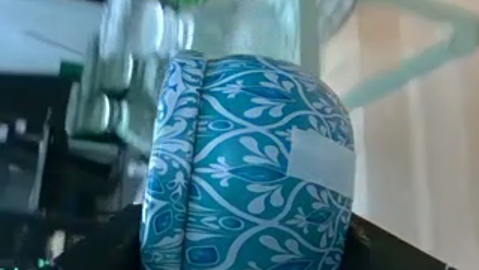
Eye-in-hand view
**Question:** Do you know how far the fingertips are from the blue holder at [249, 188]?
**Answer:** ~3.0 cm

